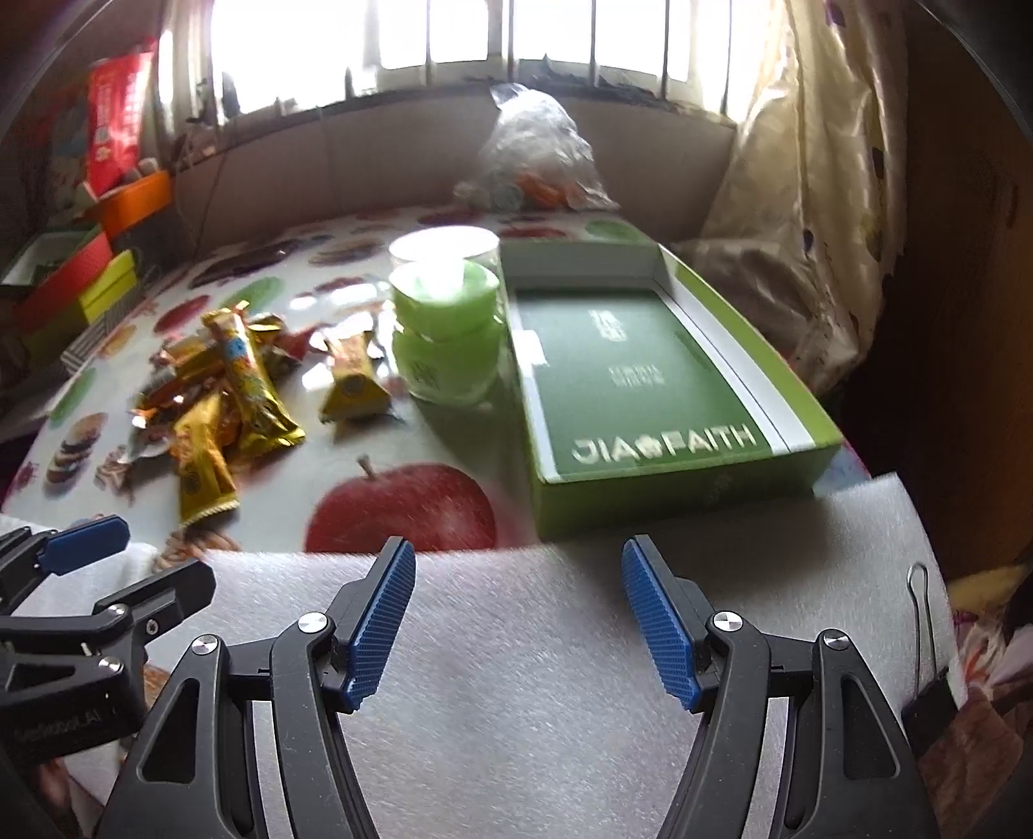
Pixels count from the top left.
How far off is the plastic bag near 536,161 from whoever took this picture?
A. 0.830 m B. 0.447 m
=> B
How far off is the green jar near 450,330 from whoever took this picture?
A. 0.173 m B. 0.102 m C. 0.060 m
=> A
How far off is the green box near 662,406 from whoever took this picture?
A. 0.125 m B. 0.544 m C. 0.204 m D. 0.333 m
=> C
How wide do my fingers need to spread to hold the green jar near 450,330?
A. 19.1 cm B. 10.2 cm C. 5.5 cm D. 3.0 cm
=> C
